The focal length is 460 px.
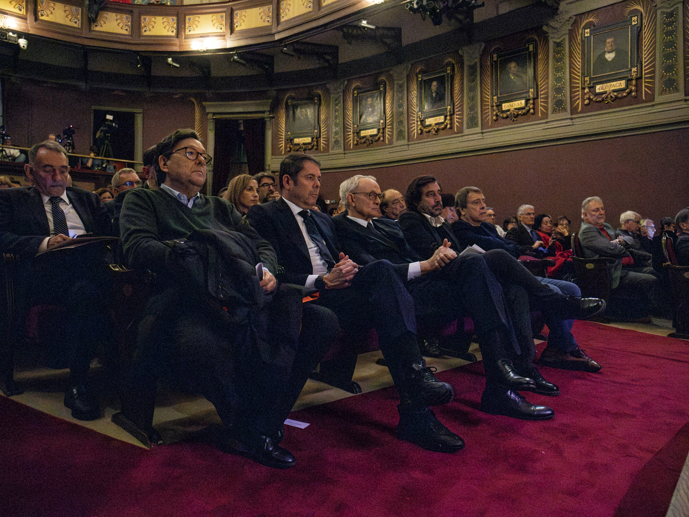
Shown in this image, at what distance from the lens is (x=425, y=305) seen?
7.01 feet

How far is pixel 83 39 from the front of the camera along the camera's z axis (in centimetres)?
800

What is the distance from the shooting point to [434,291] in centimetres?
212

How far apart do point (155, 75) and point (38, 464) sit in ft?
29.9

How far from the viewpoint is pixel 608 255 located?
161 inches

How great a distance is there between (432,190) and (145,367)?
5.89ft

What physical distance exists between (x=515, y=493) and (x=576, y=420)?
2.35 feet

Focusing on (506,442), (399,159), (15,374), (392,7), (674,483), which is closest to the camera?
(674,483)

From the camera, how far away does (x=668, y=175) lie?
531 centimetres

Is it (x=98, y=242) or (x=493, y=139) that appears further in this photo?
(x=493, y=139)

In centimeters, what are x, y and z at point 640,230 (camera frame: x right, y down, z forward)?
(336, -32, 521)

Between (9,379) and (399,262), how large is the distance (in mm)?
1923

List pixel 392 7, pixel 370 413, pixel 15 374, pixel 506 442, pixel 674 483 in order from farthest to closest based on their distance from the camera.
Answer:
pixel 392 7 → pixel 15 374 → pixel 370 413 → pixel 506 442 → pixel 674 483

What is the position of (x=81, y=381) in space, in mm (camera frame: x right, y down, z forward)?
(-1084, 507, 1863)

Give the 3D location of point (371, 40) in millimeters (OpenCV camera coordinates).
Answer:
(448, -3671, 7663)

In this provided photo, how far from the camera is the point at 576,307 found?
2314 mm

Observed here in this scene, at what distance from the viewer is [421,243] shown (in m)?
2.56

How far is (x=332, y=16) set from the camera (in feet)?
22.7

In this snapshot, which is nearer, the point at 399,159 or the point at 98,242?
the point at 98,242

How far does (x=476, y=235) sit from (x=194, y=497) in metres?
2.05

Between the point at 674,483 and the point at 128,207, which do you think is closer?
the point at 674,483

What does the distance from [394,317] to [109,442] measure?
1.08 meters

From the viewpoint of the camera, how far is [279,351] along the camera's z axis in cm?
151
